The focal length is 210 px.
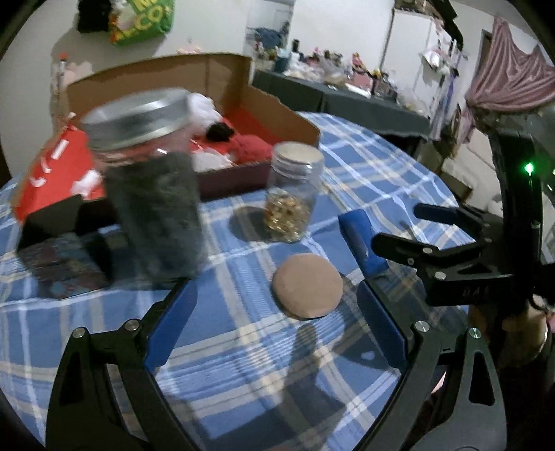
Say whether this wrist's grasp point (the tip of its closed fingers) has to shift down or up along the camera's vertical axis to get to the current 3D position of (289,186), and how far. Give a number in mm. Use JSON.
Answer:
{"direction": "up", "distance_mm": 61}

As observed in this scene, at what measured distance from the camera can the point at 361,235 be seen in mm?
192

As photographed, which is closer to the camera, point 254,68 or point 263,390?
point 263,390

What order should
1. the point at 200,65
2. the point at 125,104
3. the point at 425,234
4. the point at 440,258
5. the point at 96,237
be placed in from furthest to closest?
1. the point at 200,65
2. the point at 425,234
3. the point at 96,237
4. the point at 440,258
5. the point at 125,104

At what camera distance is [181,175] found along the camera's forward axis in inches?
3.84

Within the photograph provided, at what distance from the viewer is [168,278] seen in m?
0.133

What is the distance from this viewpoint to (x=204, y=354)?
0.371ft

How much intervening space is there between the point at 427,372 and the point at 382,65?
223.7cm

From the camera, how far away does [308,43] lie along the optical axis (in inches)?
42.72

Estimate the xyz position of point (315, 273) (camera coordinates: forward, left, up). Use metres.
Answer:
(0.162, -0.031, -0.041)

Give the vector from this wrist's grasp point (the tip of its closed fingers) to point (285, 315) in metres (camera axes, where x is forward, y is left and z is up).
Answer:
(0.012, -0.007, -0.033)

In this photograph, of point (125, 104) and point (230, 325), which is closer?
point (125, 104)

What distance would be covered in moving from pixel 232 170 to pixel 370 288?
153 millimetres

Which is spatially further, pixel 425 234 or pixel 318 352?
pixel 425 234

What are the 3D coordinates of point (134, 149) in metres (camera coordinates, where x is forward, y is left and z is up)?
(0.068, 0.056, 0.029)

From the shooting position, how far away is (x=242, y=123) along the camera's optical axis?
35.9cm

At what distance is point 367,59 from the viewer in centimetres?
134.0

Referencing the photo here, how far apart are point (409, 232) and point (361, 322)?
135mm

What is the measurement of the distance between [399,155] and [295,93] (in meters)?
0.687

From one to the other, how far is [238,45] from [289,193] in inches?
51.39

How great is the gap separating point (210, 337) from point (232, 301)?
0.032m

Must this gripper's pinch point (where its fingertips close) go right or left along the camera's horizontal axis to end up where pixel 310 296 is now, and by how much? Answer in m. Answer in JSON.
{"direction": "right", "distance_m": 0.026}

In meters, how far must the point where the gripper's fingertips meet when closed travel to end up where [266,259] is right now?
0.046

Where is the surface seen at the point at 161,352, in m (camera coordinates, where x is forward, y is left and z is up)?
(0.066, 0.046, -0.053)

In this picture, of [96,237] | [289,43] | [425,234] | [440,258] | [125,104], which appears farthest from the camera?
[289,43]

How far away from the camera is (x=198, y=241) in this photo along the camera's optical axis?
0.446ft

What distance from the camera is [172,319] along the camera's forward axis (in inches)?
3.16
